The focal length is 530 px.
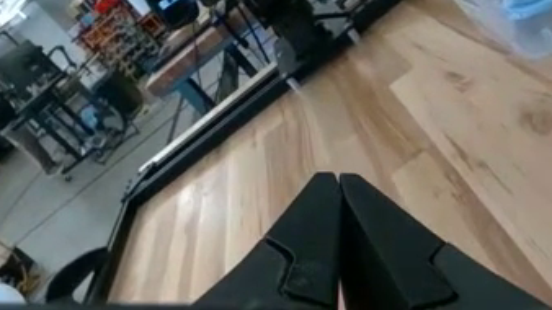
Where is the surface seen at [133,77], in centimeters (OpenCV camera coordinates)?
(-143.0, -78.4, 531.5)

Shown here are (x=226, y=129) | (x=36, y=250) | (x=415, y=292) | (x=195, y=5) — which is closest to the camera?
(x=415, y=292)

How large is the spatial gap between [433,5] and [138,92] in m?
5.136

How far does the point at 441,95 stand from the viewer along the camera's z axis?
47.0cm

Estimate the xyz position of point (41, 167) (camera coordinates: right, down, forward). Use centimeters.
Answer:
(-239.6, 11.8, 550.7)

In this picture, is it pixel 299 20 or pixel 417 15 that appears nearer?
pixel 417 15

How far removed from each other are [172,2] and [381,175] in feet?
1.016

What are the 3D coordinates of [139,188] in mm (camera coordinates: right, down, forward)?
(-213, 51, 842)

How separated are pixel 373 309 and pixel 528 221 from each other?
262 millimetres

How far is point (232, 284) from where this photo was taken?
6.5 centimetres

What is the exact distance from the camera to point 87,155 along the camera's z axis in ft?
18.557

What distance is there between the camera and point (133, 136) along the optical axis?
18.747ft

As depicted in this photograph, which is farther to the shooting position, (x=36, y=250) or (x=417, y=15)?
(x=36, y=250)

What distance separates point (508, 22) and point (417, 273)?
397 millimetres

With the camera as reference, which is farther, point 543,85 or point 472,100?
point 472,100

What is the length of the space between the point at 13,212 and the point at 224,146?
5.021 m

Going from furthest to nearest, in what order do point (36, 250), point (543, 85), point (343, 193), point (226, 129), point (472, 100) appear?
point (36, 250), point (226, 129), point (472, 100), point (543, 85), point (343, 193)

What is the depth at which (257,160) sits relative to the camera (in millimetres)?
657

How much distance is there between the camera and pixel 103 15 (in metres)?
4.954

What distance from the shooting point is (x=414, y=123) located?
0.469 metres

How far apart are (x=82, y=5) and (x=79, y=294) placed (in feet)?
15.616

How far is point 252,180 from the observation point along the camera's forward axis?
62.3 centimetres

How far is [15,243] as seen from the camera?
4956mm
